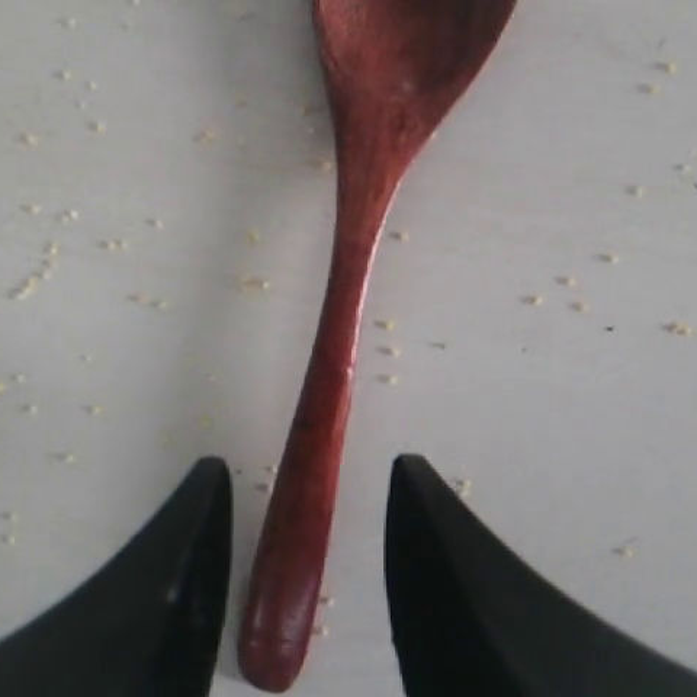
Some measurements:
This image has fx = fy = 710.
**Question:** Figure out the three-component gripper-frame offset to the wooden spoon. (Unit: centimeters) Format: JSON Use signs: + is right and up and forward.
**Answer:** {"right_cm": 1.8, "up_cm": 7.0, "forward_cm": 5.0}

